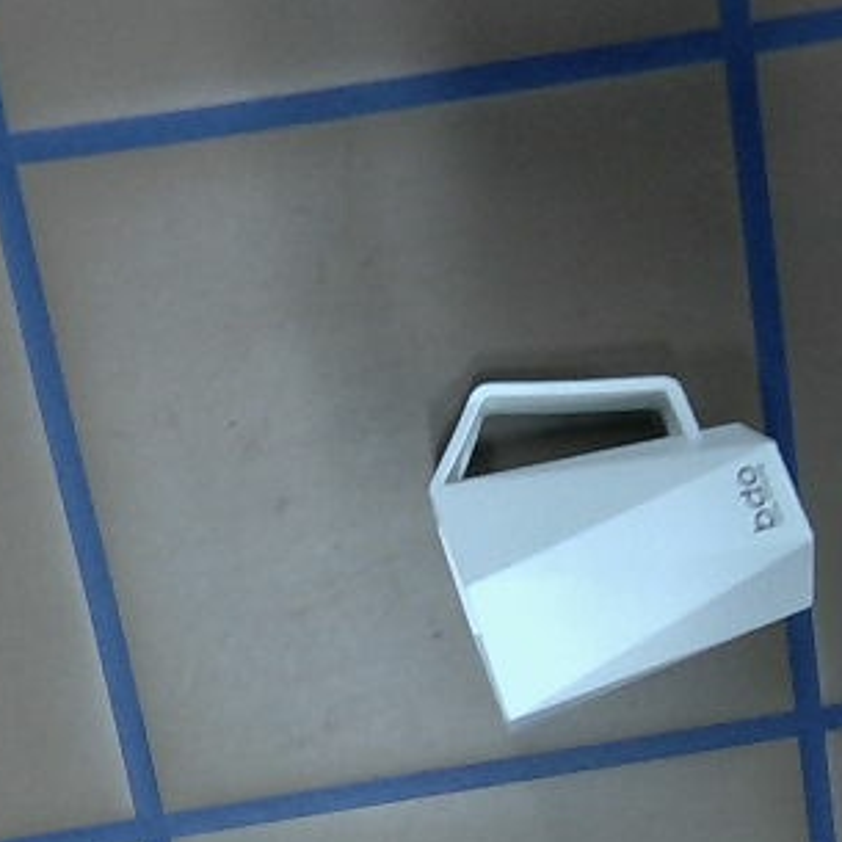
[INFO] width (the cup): 10.7 centimetres.
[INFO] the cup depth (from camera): 37.8 centimetres.
